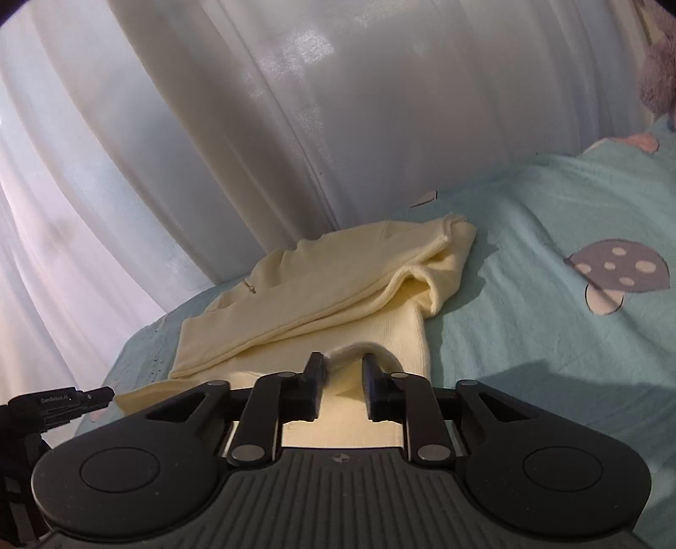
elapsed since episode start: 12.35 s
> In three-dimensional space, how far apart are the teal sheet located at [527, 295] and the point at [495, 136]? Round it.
0.38 m
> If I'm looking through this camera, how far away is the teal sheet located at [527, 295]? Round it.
0.22 m
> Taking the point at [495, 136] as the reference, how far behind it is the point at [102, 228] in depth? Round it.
0.14 m
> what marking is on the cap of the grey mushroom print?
light-coloured spots
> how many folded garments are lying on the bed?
There is one.
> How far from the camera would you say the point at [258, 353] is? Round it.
0.36 m
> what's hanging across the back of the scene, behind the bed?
a sheer white curtain
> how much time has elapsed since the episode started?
12.35 s
